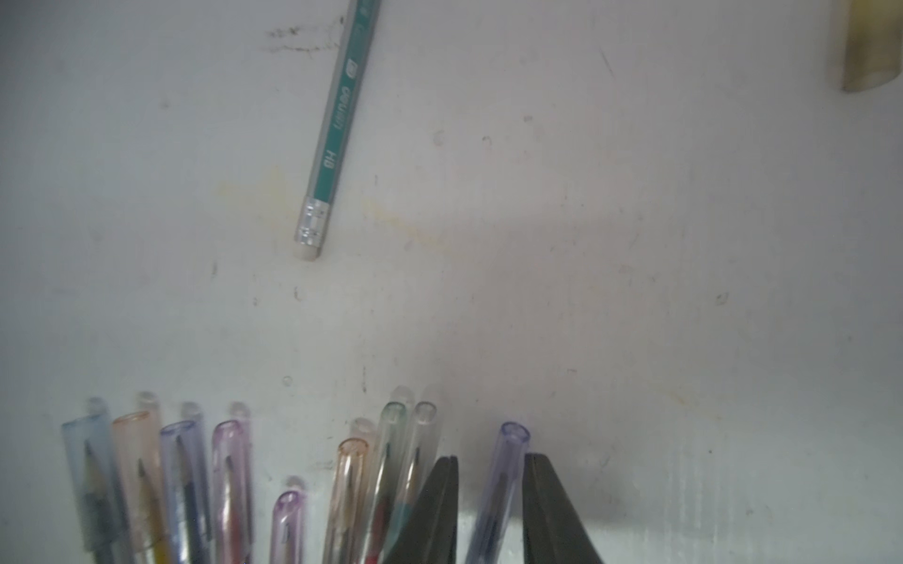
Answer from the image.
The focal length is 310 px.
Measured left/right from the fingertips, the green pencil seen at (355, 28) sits 0.042 m left.
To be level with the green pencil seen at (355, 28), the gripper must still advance 0.070 m.
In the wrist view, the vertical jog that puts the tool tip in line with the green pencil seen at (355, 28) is 0.116 m up.
